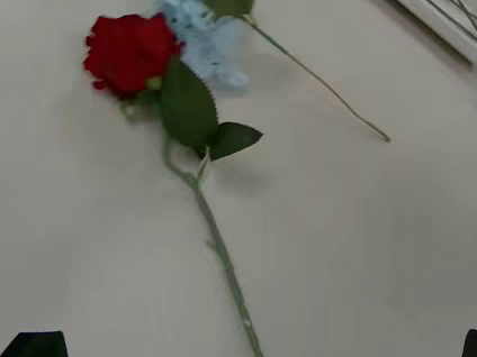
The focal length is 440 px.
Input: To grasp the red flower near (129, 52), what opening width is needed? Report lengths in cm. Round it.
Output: 7
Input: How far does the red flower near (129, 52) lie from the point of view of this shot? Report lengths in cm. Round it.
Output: 33
